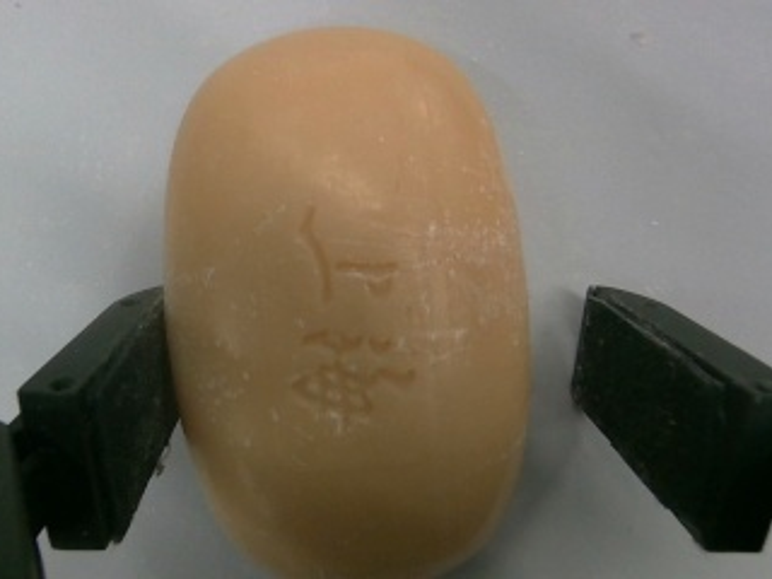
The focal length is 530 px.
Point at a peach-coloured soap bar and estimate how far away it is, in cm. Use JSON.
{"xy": [348, 305], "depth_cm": 6.3}
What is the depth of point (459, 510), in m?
0.068
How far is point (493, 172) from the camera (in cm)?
6.9
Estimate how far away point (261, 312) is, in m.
0.065
